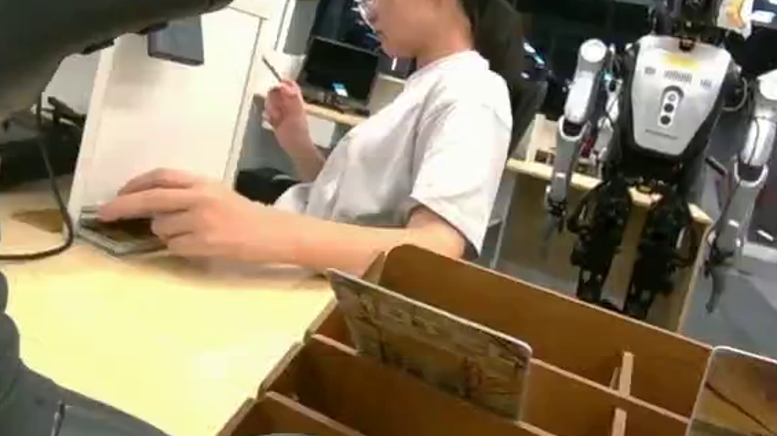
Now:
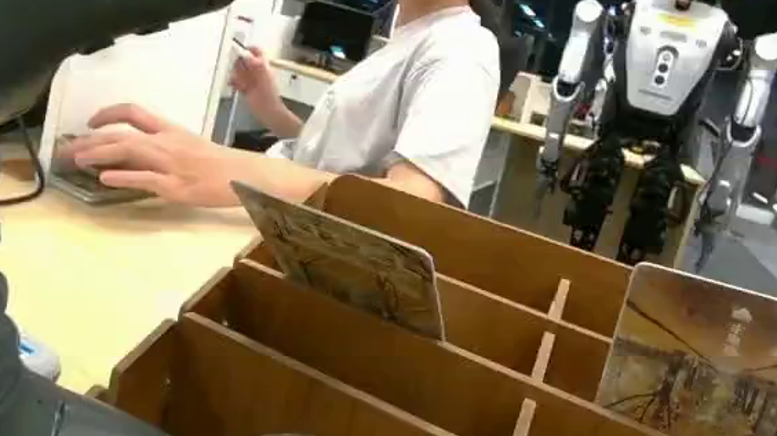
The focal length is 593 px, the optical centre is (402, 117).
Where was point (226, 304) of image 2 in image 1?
[298, 380]
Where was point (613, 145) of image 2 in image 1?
[620, 184]
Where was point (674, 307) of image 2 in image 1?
[753, 391]
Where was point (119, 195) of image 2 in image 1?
[146, 245]
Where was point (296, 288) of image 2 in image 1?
[370, 364]
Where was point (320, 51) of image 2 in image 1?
[324, 89]
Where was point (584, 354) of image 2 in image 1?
[658, 432]
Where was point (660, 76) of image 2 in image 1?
[666, 116]
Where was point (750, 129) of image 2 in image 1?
[757, 169]
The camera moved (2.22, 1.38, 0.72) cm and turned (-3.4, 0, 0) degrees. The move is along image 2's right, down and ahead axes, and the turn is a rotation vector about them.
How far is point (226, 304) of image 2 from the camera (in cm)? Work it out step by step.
In image 1: (298, 380)
Lens distortion: small
Without the rotation = (298, 380) rotated by (3.4, 0, 0) degrees = (300, 339)
Parallax in x = 300 - 226 = 74 px
Pixels from centre = 300 - 402 = -102 px
Depth = (focal length × move right - pixels from centre × move ahead) / parallax = (593 × 2.22 - (-102) × 0.72) / 74 = (1316.46 - (-73.44)) / 74 = 1389.9 / 74 = 18.8 cm
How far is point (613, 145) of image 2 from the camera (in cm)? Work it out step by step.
In image 1: (620, 184)
Lens distortion: small
Without the rotation = (620, 184) rotated by (3.4, 0, 0) degrees = (619, 149)
Parallax in x = 619 - 613 = 6 px, too small to triangulate
Depth by eye ≈ 192.4 cm
